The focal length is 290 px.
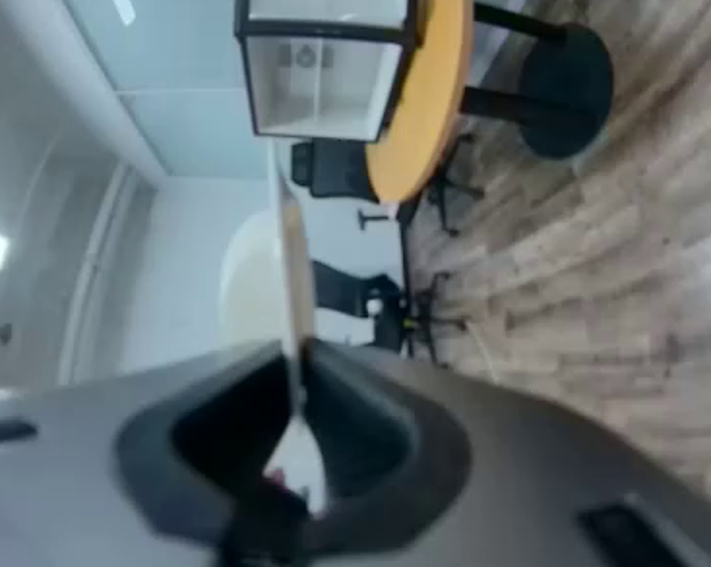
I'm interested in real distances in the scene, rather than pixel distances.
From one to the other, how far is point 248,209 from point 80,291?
156.7cm

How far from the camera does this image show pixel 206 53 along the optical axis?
1.066 meters

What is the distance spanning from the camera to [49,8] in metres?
0.516

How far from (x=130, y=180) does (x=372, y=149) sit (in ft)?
7.931

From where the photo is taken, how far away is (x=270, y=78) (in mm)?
815

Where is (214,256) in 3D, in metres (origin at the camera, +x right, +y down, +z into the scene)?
(-1.200, -0.191, 2.311)

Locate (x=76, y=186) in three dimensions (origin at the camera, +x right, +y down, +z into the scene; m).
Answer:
(-2.650, -0.767, 1.896)

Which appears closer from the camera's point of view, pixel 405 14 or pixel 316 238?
pixel 405 14

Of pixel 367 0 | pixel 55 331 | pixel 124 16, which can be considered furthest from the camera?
pixel 55 331

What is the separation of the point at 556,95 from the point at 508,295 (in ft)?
2.970

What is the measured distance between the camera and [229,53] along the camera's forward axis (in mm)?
1095

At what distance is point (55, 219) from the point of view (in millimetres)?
1716

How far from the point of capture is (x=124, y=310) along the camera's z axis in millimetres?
2121

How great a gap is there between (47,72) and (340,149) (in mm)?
2125

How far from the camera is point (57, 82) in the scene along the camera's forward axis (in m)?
0.977

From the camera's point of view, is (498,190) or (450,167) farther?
(450,167)

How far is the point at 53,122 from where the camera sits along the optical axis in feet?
4.288
